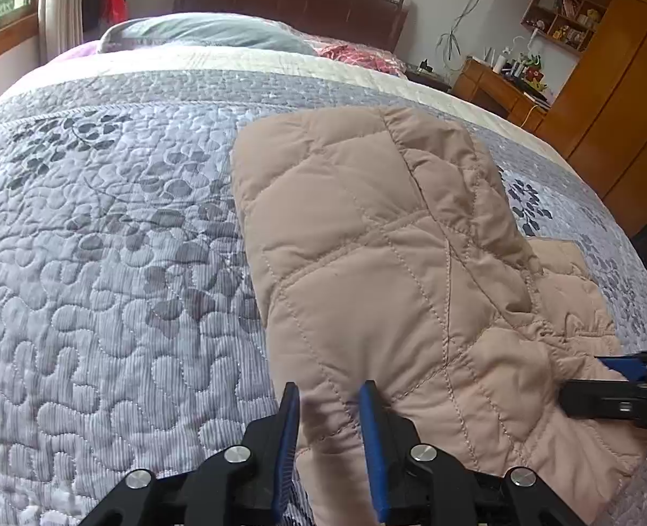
Q1. Work out how far point (x=187, y=505) is from the camera's viewpoint. Answer in millimetres.
A1. 50mm

Q2. Find out if point (x=508, y=163) is farther than 300mm from the camera
A2. Yes

Q3. I'm trying to tell which is farther from the camera, point (x=459, y=233) or point (x=218, y=489).
A3. Point (x=459, y=233)

Q4. From this vantage point, how far off is point (x=464, y=275) in millimetres?
A4. 127mm

Q5. Work out how far point (x=459, y=233) is from point (x=270, y=163). Answer in millimetres.
A5. 95mm

Q6. Camera-to-point (x=270, y=163) range in millimetres?
A6. 155mm

Q7. What distance is point (x=49, y=346) from the camera at in millimetres?
A7. 147mm

